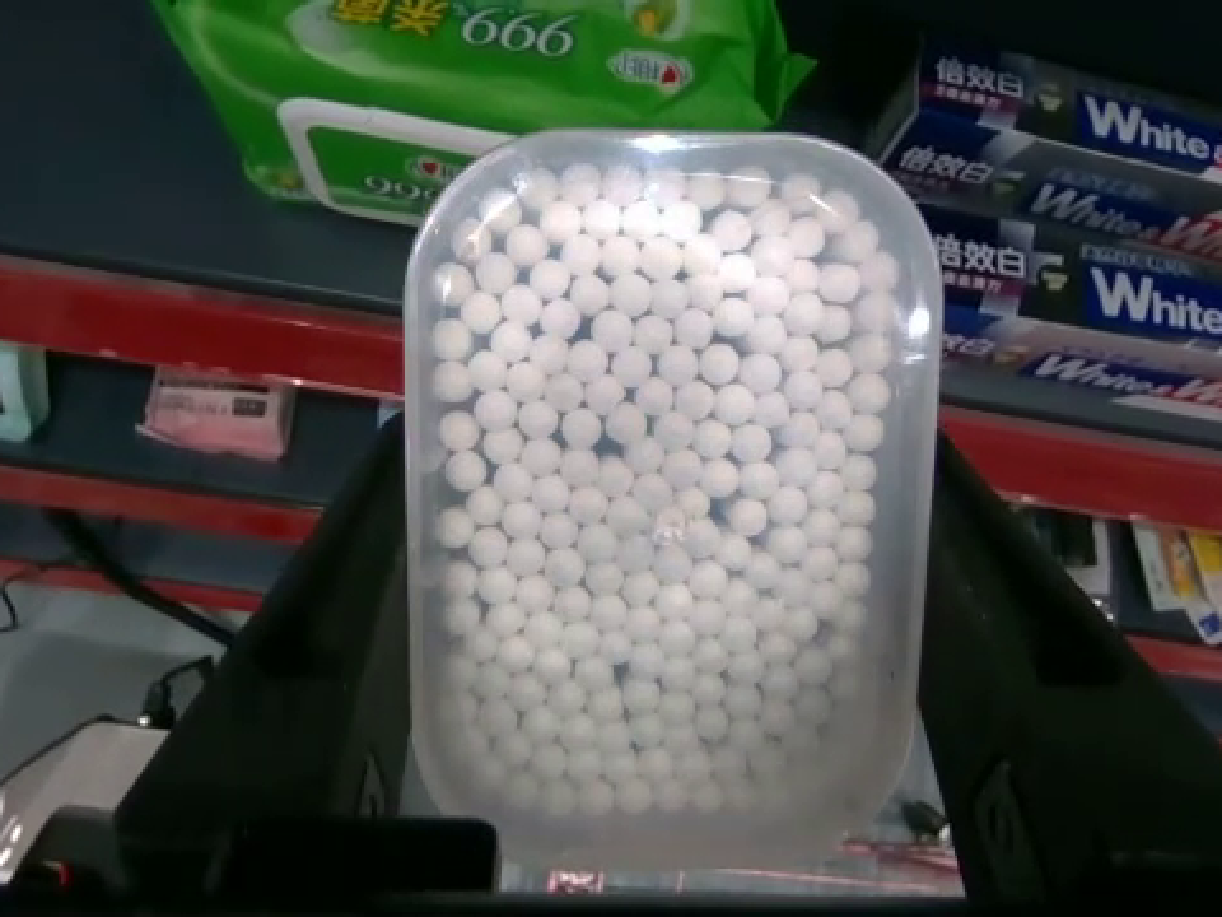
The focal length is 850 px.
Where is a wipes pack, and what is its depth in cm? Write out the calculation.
Pixel: (370, 90)
Edge pixels: (220, 112), (780, 112)
Size in the image = 780 - 220 = 560 px
Real size ≈ 19.0 cm
Distance = focal length * real size / size in the image = 850 * 19.0 / 560 = 28.8 cm
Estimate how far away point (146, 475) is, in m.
0.73
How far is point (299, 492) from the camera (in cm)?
74.1
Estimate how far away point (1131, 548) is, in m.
0.78
